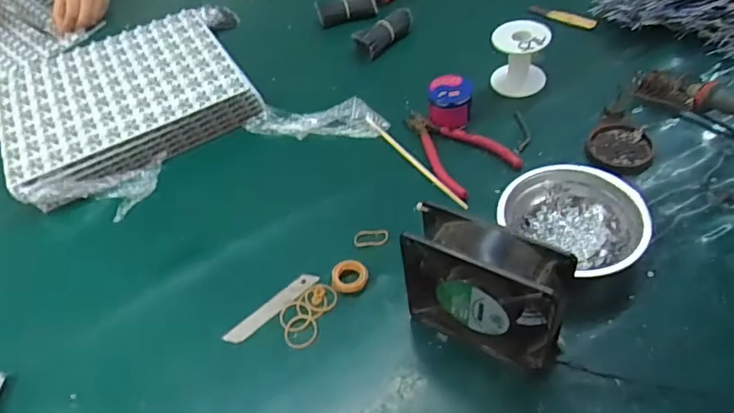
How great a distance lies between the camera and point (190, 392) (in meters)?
0.460

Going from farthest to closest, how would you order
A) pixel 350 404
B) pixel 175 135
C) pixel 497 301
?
1. pixel 175 135
2. pixel 350 404
3. pixel 497 301

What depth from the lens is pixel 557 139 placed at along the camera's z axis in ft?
2.013

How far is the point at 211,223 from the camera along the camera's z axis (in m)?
0.578

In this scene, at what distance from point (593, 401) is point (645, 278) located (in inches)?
5.17

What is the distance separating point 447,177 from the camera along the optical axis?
576 millimetres

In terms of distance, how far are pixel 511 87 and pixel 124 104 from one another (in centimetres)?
48.2

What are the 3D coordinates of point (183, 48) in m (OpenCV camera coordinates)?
(-0.251, -0.217, 0.734)

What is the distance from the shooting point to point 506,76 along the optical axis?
673 millimetres

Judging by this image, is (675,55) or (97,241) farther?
(675,55)

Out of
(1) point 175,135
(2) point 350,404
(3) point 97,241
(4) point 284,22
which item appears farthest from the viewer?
(4) point 284,22

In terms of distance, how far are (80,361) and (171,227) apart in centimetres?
15.9

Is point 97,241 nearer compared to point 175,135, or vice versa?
point 97,241

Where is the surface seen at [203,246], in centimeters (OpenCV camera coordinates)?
(-17.2, 4.2, 56.2)

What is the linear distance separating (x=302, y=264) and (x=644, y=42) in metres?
0.530

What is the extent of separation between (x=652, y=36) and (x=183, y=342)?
0.671 metres

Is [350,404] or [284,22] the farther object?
[284,22]

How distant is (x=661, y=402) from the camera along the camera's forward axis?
1.387 ft

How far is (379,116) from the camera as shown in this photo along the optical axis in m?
0.652

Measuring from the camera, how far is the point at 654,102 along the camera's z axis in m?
0.630

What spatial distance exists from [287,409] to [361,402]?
63mm

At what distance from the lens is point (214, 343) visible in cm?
48.6

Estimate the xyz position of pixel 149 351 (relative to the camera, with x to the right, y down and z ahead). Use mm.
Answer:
(-199, 133, 490)
